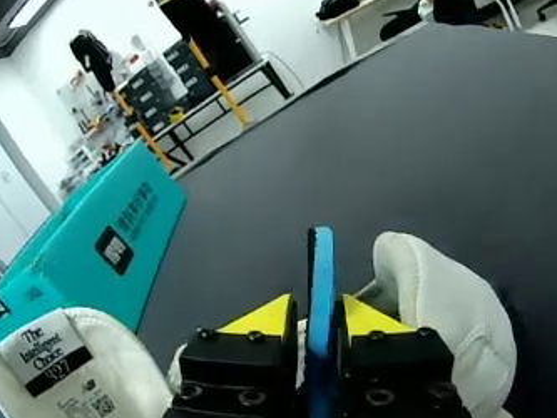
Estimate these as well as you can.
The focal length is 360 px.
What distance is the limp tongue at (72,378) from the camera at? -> 0.123 m
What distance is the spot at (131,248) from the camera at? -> 0.492 m
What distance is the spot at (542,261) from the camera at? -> 0.178 m
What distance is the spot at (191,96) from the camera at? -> 2.718 m
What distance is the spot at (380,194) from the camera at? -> 0.345 m
